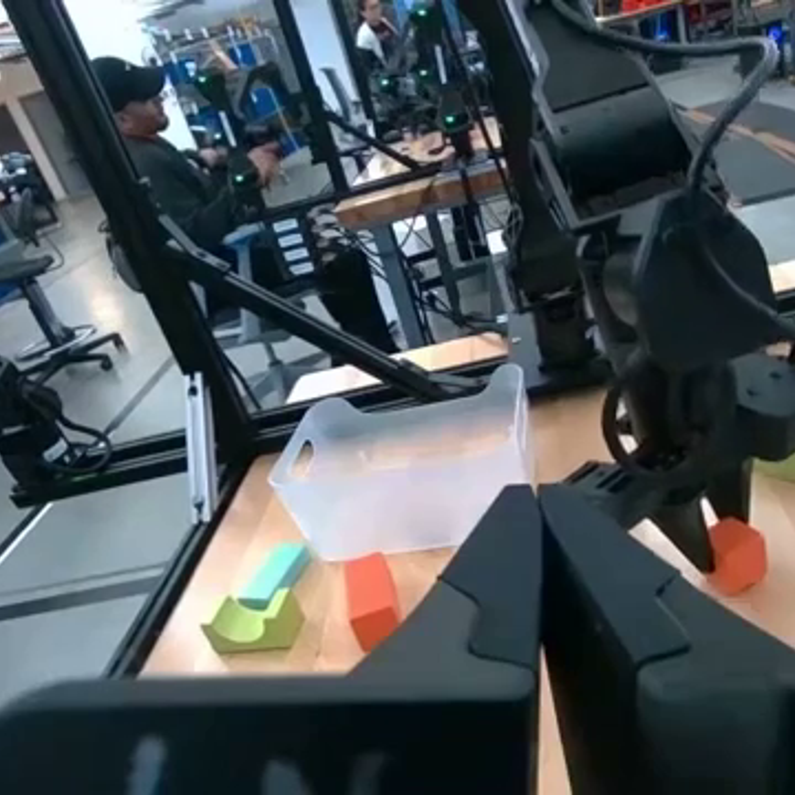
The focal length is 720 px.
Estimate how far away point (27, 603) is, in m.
2.108
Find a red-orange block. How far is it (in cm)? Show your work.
Position in the image: (738, 544)
Endpoints: (738, 520), (738, 592)
Size in the image = 592 - 520 = 72 px
Real size: about 4.4 cm
Depth = focal length * real size / size in the image = 720 * 4.4 / 72 = 44.0 cm
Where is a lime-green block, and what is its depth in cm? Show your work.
Position in the image: (244, 630)
Endpoints: (204, 630), (302, 615)
Size in the image = sqrt((302 - 204)^2 + (630 - 615)^2) = 99 px
Real size: about 6.7 cm
Depth = focal length * real size / size in the image = 720 * 6.7 / 99 = 48.7 cm
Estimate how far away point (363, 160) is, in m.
2.187
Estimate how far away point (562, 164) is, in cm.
35.5
